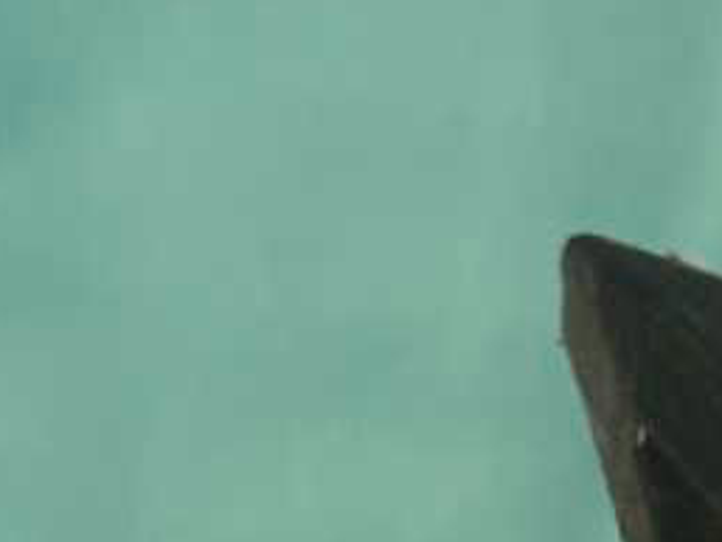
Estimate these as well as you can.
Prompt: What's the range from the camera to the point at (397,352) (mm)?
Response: 419mm

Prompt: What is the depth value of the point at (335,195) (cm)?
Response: 40.8cm

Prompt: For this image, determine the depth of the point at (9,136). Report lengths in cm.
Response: 40.2cm

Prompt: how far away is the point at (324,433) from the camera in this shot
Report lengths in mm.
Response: 423mm

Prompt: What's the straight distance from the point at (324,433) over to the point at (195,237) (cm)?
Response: 5.5cm

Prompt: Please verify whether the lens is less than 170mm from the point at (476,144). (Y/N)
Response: N

